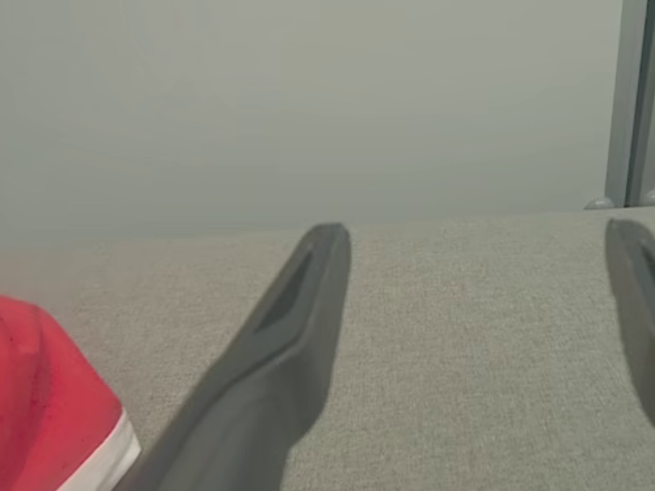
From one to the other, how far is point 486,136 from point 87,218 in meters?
0.43

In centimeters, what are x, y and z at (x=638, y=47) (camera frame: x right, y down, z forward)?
(33.9, -21.9, 64.4)

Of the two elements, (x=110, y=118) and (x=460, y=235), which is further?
(x=110, y=118)

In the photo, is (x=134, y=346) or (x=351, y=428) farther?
(x=134, y=346)

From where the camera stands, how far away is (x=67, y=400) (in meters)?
0.27

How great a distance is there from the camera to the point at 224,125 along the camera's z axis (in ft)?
2.29

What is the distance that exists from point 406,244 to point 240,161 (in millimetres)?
330

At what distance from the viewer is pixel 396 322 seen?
0.34 meters

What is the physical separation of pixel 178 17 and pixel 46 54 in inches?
5.01

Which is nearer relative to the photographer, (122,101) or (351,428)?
(351,428)

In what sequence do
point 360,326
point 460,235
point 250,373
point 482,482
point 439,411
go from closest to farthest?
point 250,373
point 482,482
point 439,411
point 360,326
point 460,235

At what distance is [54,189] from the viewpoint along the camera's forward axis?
2.406 feet

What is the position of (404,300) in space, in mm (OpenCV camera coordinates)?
(43, 31, 361)

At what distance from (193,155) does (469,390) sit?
0.49 m

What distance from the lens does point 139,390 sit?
32.1cm

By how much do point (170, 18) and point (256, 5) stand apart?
80 mm

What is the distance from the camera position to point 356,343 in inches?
12.99

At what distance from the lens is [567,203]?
0.73 meters

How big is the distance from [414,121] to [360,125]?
57 mm

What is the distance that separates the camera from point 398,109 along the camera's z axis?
2.241 feet

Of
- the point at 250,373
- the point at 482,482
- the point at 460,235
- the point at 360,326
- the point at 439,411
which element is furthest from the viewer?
the point at 460,235

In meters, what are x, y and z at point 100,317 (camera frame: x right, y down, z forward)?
(-0.117, 0.037, 0.383)

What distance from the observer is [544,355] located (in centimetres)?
30.2
